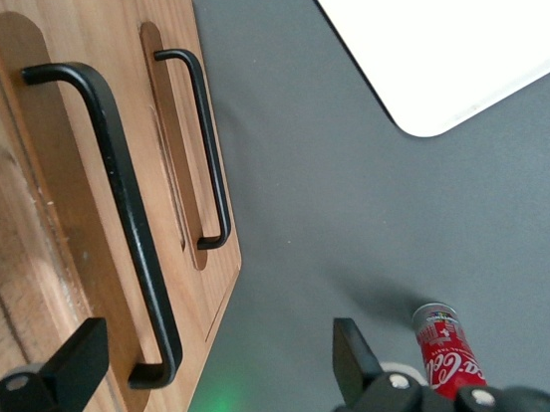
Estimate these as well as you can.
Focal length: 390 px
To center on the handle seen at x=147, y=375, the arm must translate left.
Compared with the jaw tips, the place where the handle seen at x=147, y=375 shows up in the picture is lower.
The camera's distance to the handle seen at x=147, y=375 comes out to 21 cm.
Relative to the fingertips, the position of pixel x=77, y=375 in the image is lower.
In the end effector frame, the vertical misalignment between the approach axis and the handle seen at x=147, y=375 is 5 cm down.
